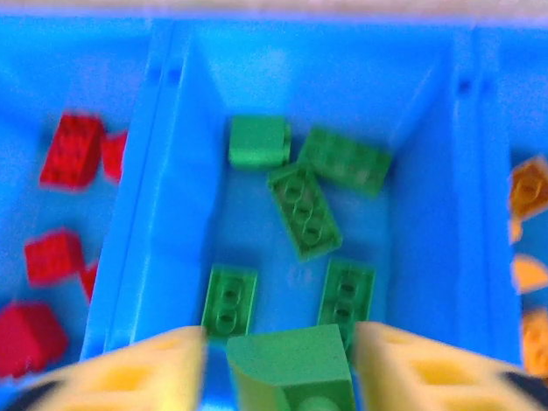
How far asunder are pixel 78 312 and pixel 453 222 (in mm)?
260

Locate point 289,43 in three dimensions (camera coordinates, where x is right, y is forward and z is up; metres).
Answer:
(0.008, 0.175, 0.084)

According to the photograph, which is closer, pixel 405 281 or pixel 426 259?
pixel 426 259

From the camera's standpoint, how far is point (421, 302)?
0.177 m

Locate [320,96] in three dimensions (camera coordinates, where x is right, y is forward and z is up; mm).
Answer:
(29, 211, 67)

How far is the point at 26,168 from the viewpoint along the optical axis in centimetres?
26.1

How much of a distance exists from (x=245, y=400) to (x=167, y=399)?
0.102 feet

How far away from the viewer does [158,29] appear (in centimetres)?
17.8

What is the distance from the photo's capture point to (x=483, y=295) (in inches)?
5.32

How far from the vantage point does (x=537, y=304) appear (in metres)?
0.232

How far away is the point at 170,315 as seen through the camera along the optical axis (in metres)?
0.180

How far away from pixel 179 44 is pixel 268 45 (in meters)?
0.046

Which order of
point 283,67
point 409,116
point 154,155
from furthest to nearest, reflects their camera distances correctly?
point 409,116, point 283,67, point 154,155

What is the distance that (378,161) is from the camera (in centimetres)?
24.8

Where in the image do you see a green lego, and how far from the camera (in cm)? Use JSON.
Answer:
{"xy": [293, 372], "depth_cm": 8.3}

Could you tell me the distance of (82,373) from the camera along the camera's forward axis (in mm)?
66

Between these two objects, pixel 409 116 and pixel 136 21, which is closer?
pixel 136 21

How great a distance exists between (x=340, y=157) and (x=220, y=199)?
94 millimetres
